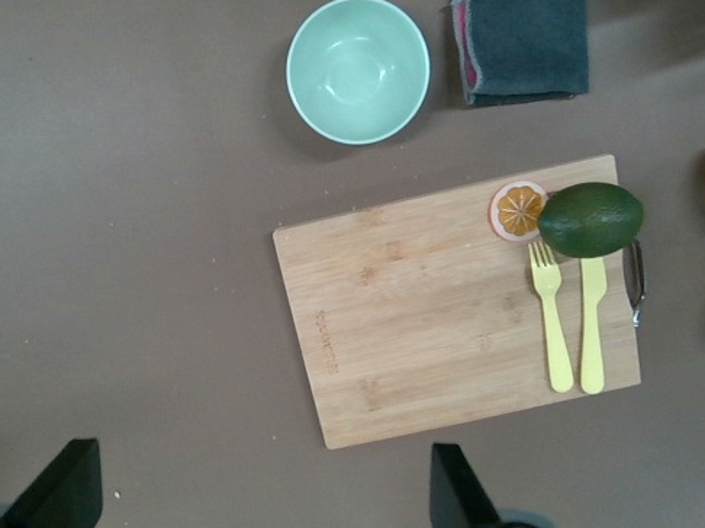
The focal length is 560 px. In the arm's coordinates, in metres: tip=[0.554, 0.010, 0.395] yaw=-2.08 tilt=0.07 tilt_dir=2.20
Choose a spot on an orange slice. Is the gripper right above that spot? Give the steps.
Orange slice: at (515, 209)
Spot straight below the gripper: (304, 244)
Gap right in the image ~ 0.199 m
Gap up in the image ~ 0.032 m
Image right, in the arm's axes = (cos(yaw), sin(yaw)) = (cos(-2.08), sin(-2.08)) = (-0.487, -0.873)
Image up, in the arm's axes = (-sin(yaw), cos(yaw)) = (0.873, -0.487)
Move = gap right * image right + gap up * image up = 0.199 * (-0.487, -0.873) + 0.032 * (0.873, -0.487) = (-0.069, -0.189) m
Target = tip + move = (0.554, 0.010) + (-0.069, -0.189) = (0.485, -0.179) m
Distance to move = sqrt((-0.069)**2 + (-0.189)**2) = 0.201 m
Lined up (within 0.02 m)? 0.201 >= 0.02, so no
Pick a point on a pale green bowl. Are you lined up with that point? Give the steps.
Pale green bowl: at (357, 67)
Spot straight below the gripper: (304, 244)
Gap right in the image ~ 0.050 m
Gap up in the image ~ 0.163 m
Image right, in the arm's axes = (cos(yaw), sin(yaw)) = (cos(-2.08), sin(-2.08)) = (-0.487, -0.873)
Image up, in the arm's axes = (-sin(yaw), cos(yaw)) = (0.873, -0.487)
Move = gap right * image right + gap up * image up = 0.050 * (-0.487, -0.873) + 0.163 * (0.873, -0.487) = (0.118, -0.123) m
Target = tip + move = (0.554, 0.010) + (0.118, -0.123) = (0.672, -0.113) m
Distance to move = sqrt(0.118**2 + (-0.123)**2) = 0.170 m
Lined up (within 0.02 m)? 0.170 >= 0.02, so no
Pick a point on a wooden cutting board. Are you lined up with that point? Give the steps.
Wooden cutting board: at (418, 322)
Spot straight below the gripper: (304, 244)
Gap right in the image ~ 0.111 m
Gap up in the image ~ -0.080 m
Image right, in the arm's axes = (cos(yaw), sin(yaw)) = (cos(-2.08), sin(-2.08)) = (-0.487, -0.873)
Image up, in the arm's axes = (-sin(yaw), cos(yaw)) = (0.873, -0.487)
Move = gap right * image right + gap up * image up = 0.111 * (-0.487, -0.873) + (-0.080) * (0.873, -0.487) = (-0.124, -0.058) m
Target = tip + move = (0.554, 0.010) + (-0.124, -0.058) = (0.430, -0.048) m
Distance to move = sqrt((-0.124)**2 + (-0.058)**2) = 0.137 m
Lined up (within 0.02 m)? 0.137 >= 0.02, so no
